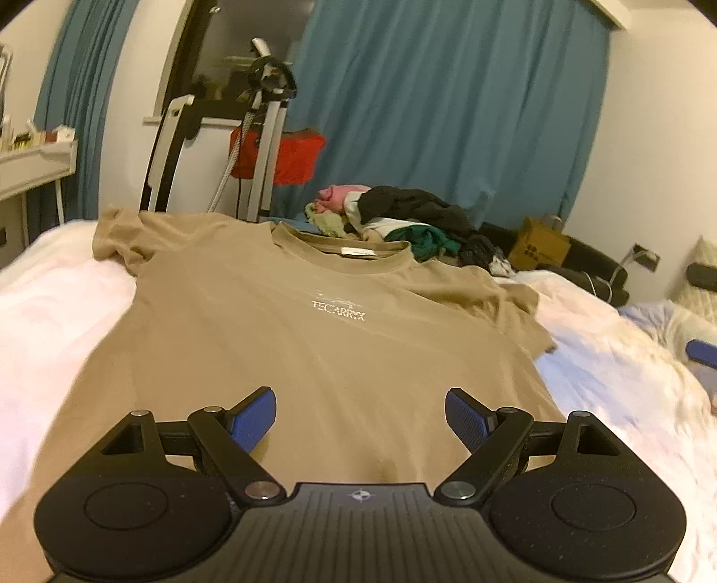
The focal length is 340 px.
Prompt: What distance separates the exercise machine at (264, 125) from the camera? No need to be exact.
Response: 85 cm.

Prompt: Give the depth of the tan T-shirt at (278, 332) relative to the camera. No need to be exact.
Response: 31 cm.

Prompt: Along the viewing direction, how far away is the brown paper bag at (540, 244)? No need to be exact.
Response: 151 cm.

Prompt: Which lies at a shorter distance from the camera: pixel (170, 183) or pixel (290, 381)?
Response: Pixel (290, 381).

